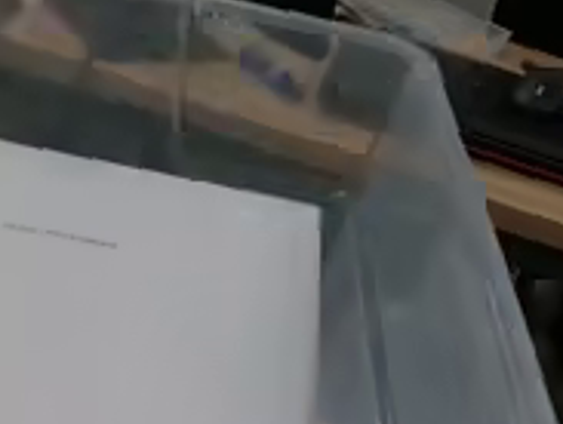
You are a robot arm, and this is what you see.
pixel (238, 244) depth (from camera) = 12.9 in.
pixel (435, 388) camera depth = 10.4 in.
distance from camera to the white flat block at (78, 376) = 10.1 in.
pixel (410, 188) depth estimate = 13.2 in.
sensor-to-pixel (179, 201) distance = 13.5 in.
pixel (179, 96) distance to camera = 14.9 in.
